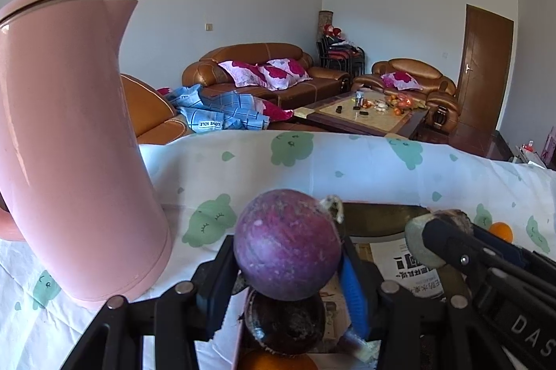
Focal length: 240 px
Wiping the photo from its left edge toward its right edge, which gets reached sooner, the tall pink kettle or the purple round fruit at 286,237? The tall pink kettle
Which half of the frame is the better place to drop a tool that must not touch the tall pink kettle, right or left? Right
